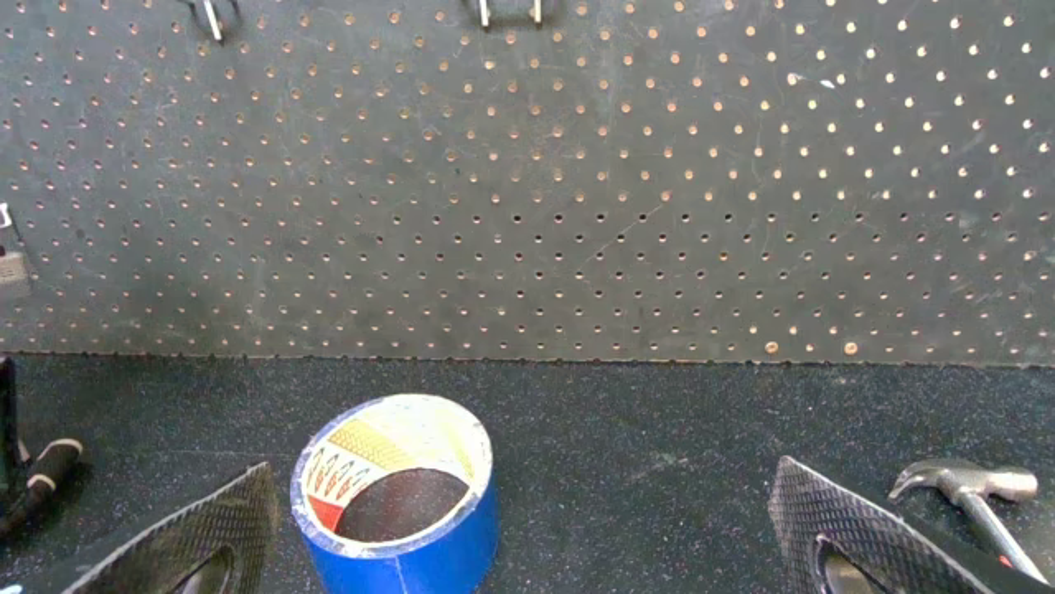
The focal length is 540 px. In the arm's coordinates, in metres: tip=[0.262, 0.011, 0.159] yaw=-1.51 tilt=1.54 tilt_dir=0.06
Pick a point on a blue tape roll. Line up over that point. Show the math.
Blue tape roll: pixel (396, 494)
Going straight down, the gripper lands: below the image
Offset right in the image ≈ -0.077 m
Offset up in the image ≈ 0.125 m
Image right, in the arm's axes = (cos(yaw), sin(yaw)) = (cos(-1.51), sin(-1.51)) = (0.061, -0.998)
Image up, in the arm's axes = (-sin(yaw), cos(yaw)) = (0.998, 0.061)
Move = offset right × image right + offset up × image up = -0.077 × (0.061, -0.998) + 0.125 × (0.998, 0.061) = (0.120, 0.084) m
Target = tip + move = (0.262, 0.011) + (0.120, 0.084) = (0.382, 0.095) m
Length of the move = √(0.120² + 0.084²) = 0.146 m
Lined up to begin with (within 0.02 m)? 0.146 ≥ 0.02, so no
